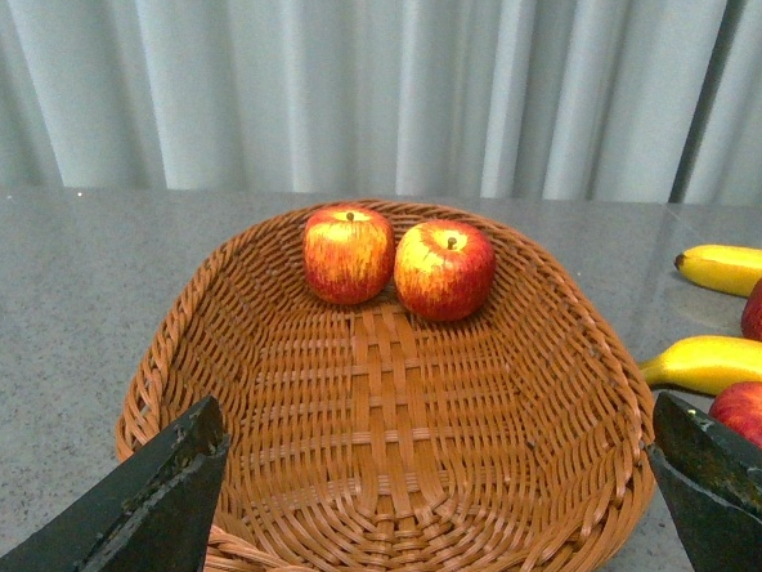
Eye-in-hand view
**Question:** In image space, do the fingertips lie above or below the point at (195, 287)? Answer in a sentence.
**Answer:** In the image, the fingertips are below the point at (195, 287).

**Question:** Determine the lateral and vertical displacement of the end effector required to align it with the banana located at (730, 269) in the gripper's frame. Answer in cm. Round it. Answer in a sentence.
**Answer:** In the gripper's frame, pointing the fingers straight at the banana located at (730, 269) calls for a shift of 29 cm to the right and 13 cm down.

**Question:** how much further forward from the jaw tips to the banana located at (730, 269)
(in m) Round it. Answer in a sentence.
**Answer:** The banana located at (730, 269) lies ahead of the gripper tips, along the gripper axis, by 0.31 m.

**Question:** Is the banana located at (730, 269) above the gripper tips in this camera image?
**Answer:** Yes.

